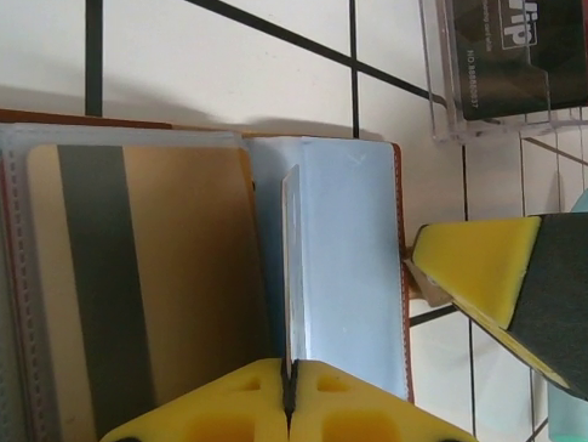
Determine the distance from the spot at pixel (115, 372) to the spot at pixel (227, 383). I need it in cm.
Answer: The distance of the spot at pixel (115, 372) from the spot at pixel (227, 383) is about 2.1 cm.
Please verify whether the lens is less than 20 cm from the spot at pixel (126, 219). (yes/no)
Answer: yes
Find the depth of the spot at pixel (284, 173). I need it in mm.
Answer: From where the picture was taken, the spot at pixel (284, 173) is about 126 mm away.
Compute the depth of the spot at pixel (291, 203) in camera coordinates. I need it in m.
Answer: The spot at pixel (291, 203) appears at a camera distance of 0.124 m.
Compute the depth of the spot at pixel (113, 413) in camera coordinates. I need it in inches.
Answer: The distance between the lens and the spot at pixel (113, 413) is 3.3 in.
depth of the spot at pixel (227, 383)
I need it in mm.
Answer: Measured from the camera, the spot at pixel (227, 383) is 81 mm away.
